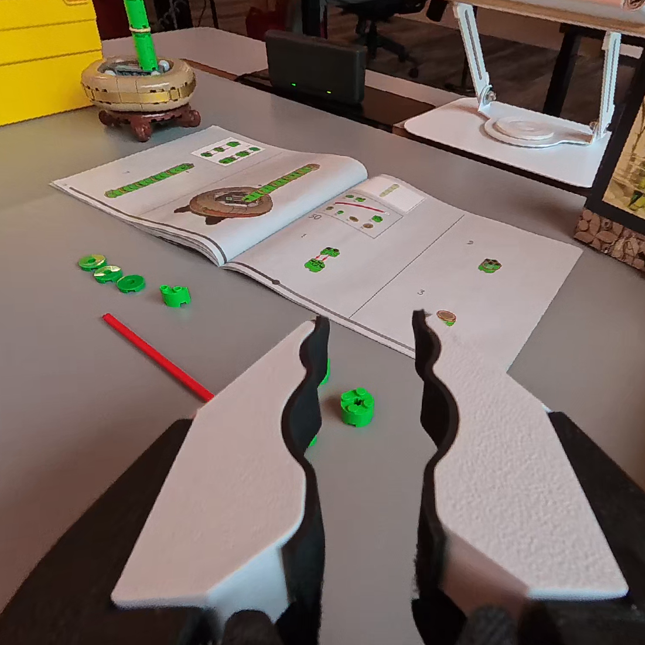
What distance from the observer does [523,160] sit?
45.6 cm

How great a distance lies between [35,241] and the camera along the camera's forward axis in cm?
35.7

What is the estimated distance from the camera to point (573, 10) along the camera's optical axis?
0.355m

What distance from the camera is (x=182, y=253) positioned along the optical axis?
344 mm

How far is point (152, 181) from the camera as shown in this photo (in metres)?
0.428

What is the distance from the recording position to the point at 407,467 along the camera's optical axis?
8.01 inches

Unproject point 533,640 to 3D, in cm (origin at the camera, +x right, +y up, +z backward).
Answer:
(2.9, -4.4, -5.8)

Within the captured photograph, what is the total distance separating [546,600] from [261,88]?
69.9cm

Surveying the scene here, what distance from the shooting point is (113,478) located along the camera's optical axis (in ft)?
0.681

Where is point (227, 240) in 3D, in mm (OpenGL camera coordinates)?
(-61, 53, -333)

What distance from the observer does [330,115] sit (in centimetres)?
56.0

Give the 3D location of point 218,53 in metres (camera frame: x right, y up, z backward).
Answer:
(-0.146, 0.392, -0.762)

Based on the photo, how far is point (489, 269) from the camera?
321 mm

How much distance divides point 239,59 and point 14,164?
1.317 ft
